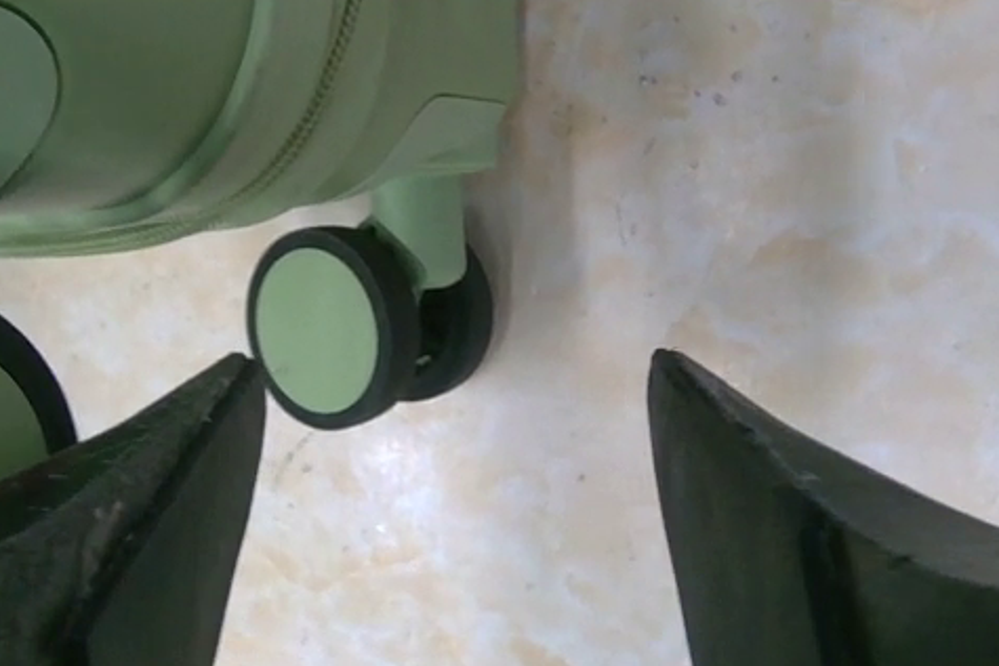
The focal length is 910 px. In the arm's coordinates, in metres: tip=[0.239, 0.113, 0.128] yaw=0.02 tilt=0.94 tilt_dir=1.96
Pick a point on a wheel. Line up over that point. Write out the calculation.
Wheel: pixel (331, 299)
Spot straight below the gripper: (648, 310)
Offset right in the picture ≈ -0.071 m
Offset up in the picture ≈ 0.004 m
Picture right, in the arm's axes = (cos(yaw), sin(yaw)) = (cos(0.02), sin(0.02)) = (1.000, 0.020)
Picture up, in the arm's axes = (-sin(yaw), cos(yaw)) = (-0.020, 1.000)
Move = offset right × picture right + offset up × picture up = -0.071 × (1.000, 0.020) + 0.004 × (-0.020, 1.000) = (-0.071, 0.003) m
Target = tip + move = (0.239, 0.113) + (-0.071, 0.003) = (0.168, 0.116) m
Length of the move = √((-0.071)² + 0.003²) = 0.071 m
Already lined up (within 0.02 m)? 0.071 ≥ 0.02, so no
